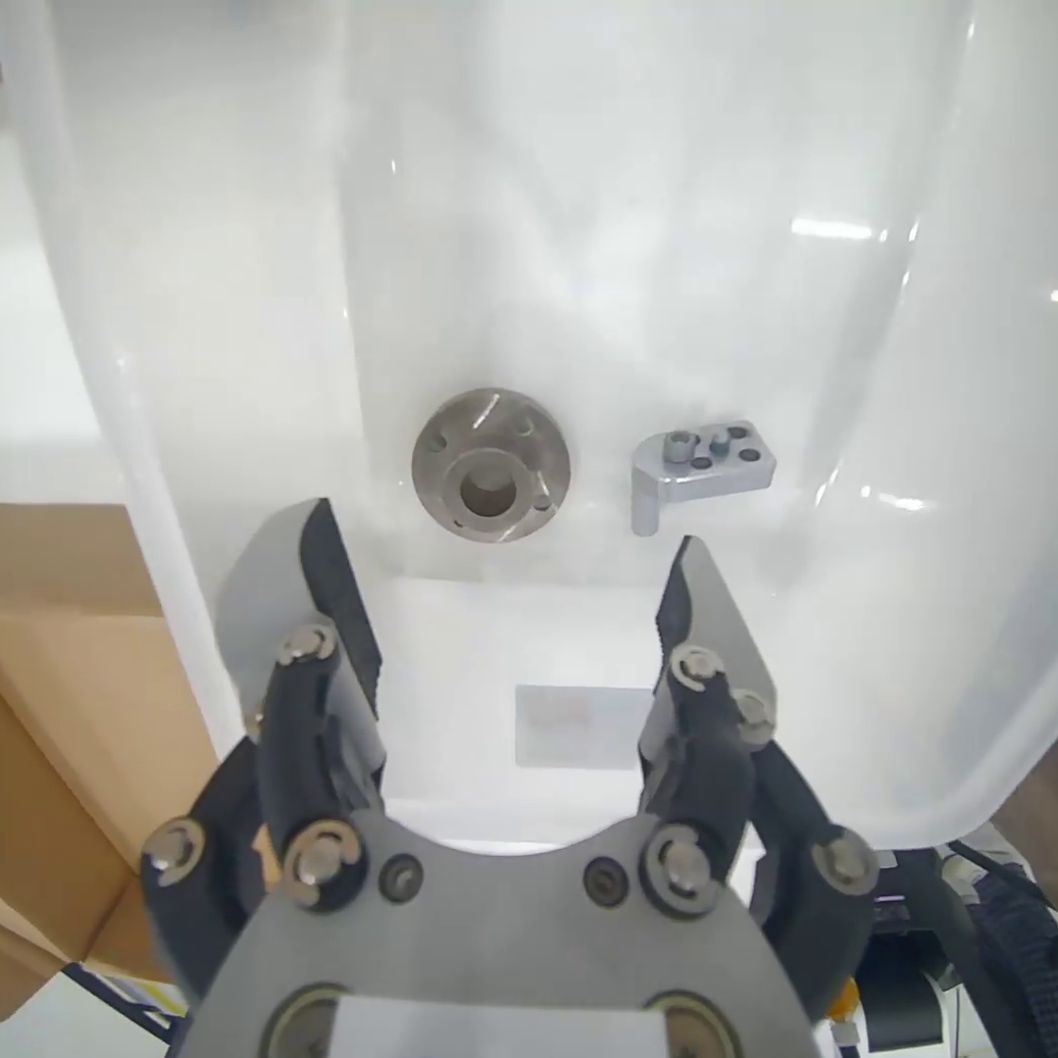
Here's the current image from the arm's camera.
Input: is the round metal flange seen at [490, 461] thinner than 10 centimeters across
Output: Yes
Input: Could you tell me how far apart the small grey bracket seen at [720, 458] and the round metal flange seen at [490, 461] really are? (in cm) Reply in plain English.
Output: The small grey bracket seen at [720, 458] and the round metal flange seen at [490, 461] sit about 7.2 centimeters from each other.
